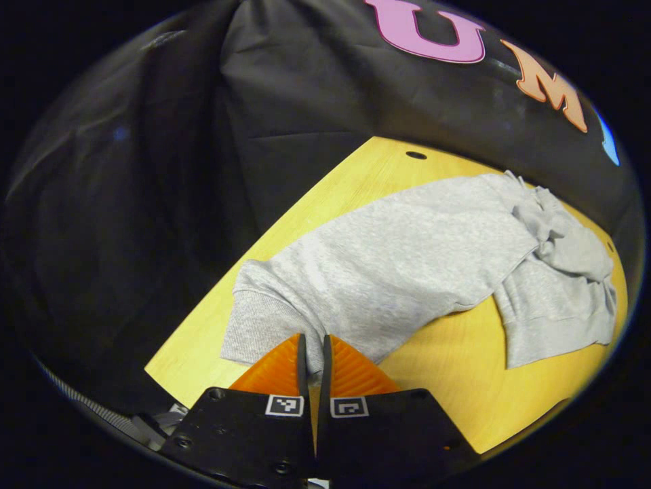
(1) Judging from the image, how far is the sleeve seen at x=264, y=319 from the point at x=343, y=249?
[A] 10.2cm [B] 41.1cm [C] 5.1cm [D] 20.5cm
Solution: [A]
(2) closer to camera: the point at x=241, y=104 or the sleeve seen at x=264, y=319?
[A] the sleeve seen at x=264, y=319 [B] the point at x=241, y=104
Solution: [A]
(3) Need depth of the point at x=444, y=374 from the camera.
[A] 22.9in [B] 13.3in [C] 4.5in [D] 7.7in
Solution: [C]
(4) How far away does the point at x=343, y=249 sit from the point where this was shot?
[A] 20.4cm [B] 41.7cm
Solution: [A]
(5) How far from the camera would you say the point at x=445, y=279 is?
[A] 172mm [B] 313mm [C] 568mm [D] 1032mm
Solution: [A]
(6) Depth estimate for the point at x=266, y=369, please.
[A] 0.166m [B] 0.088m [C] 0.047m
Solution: [B]
